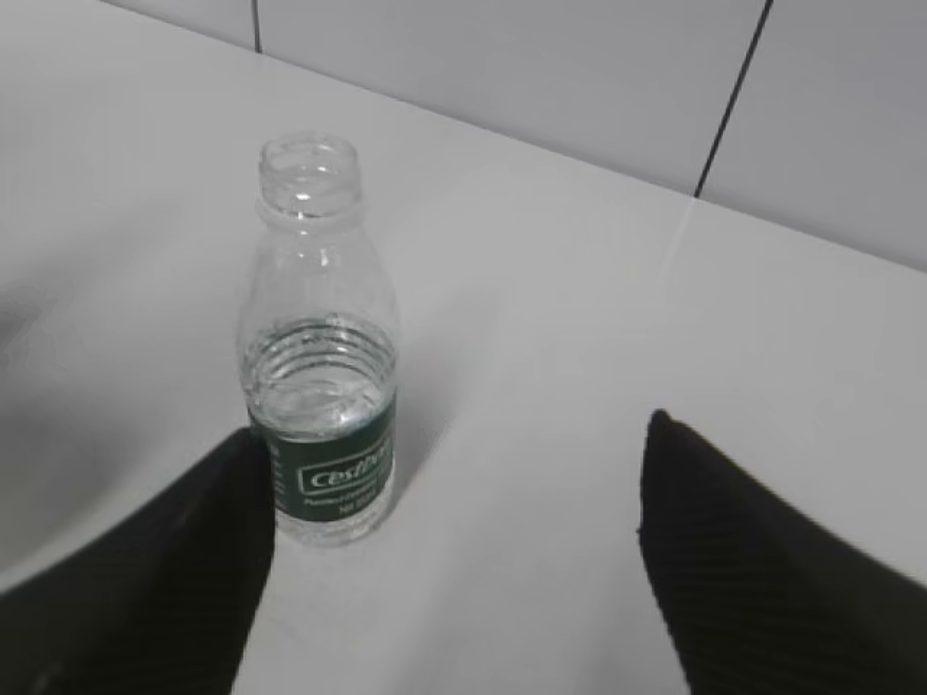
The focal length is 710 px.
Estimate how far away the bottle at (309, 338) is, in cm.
24.3
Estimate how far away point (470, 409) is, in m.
0.366
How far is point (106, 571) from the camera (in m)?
0.077
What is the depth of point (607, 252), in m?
0.474
